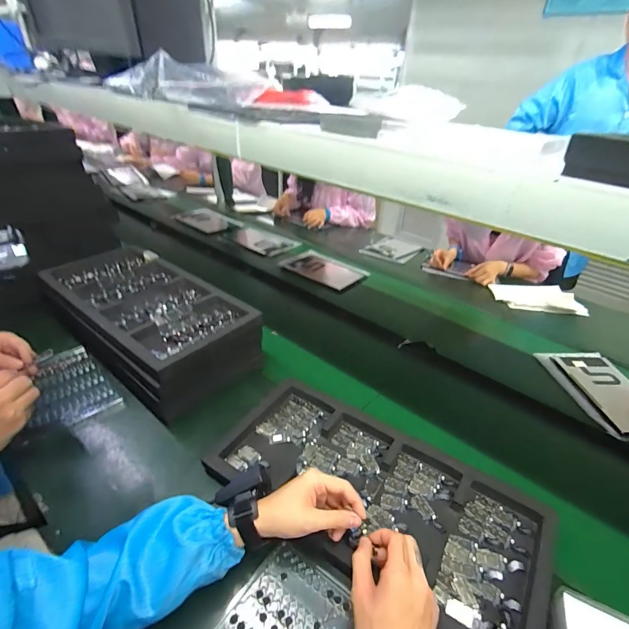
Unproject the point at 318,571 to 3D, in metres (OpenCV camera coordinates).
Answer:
(0.007, 0.336, 0.434)

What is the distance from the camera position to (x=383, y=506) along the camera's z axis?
48.8 cm

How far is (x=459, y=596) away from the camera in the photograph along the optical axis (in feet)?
1.281

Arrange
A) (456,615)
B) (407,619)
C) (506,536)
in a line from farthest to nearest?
1. (506,536)
2. (456,615)
3. (407,619)

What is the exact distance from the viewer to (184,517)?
41.6 cm

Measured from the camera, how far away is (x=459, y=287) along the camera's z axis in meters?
1.193

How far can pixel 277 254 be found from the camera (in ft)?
4.325

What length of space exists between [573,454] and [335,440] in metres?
0.450

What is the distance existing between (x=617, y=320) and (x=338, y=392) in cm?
102.6

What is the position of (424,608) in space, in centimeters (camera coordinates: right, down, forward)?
(11.2, 29.8, 32.6)

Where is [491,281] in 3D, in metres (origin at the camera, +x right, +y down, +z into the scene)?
(0.617, -0.113, 1.182)

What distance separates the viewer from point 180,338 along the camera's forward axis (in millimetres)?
665

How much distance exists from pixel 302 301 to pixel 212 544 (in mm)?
765

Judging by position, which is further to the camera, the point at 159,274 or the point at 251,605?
the point at 159,274

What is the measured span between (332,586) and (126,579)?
235 mm

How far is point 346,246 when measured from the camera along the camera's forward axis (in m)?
1.589

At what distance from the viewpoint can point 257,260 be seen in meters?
1.245

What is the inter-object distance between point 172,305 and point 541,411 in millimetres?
793

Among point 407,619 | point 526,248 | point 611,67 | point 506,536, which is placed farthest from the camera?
point 611,67

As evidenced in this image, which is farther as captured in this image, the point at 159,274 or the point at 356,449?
the point at 159,274

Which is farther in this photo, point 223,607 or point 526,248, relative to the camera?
point 526,248

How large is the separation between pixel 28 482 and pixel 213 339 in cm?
35.1

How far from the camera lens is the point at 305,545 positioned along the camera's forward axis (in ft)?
1.481
